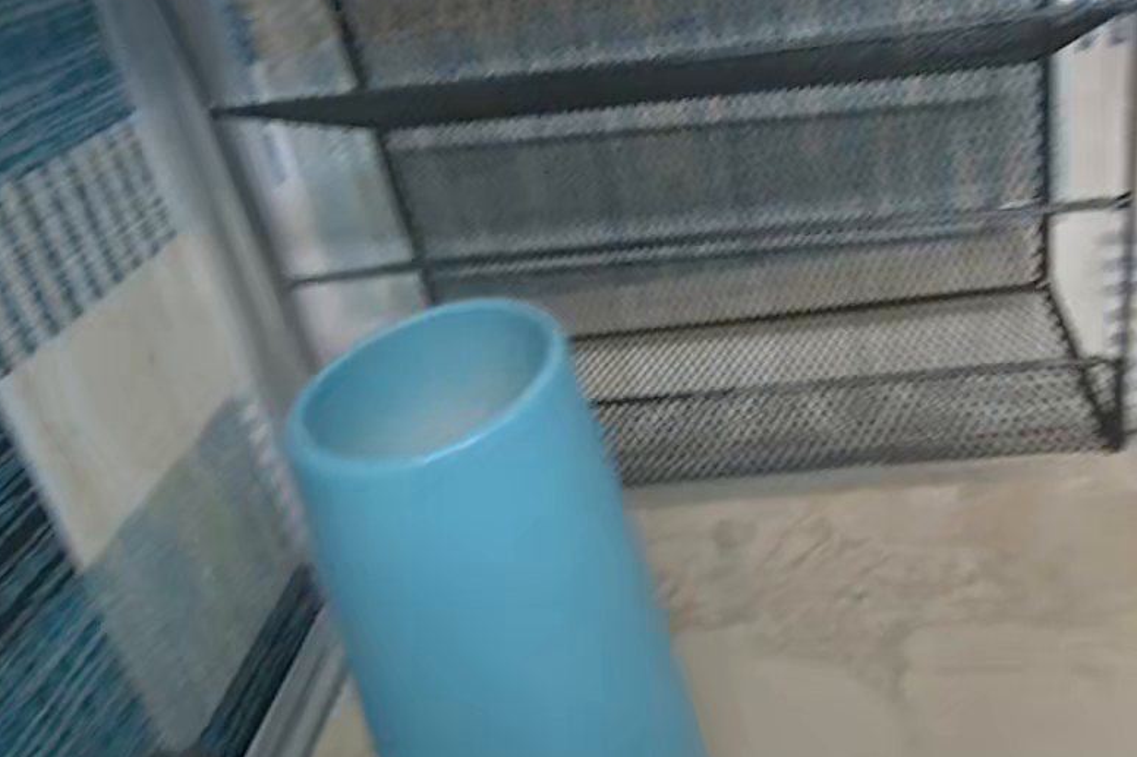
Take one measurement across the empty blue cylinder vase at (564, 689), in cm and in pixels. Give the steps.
Real size ≈ 8.1 cm
Edge pixels: (375, 750), (675, 654)
Size in pixels = √((675 - 375)² + (750 - 654)²) = 315 px
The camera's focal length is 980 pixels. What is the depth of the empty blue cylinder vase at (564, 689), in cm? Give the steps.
Distance = focal length · real size / size in pixels = 980 · 8.1 / 315 = 25.2 cm
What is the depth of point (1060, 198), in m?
0.505
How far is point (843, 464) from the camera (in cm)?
53.6
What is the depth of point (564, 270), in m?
0.527
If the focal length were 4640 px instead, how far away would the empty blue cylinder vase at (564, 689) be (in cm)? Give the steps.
Distance = focal length · real size / size in pixels = 4640 · 8.1 / 315 = 119.3 cm
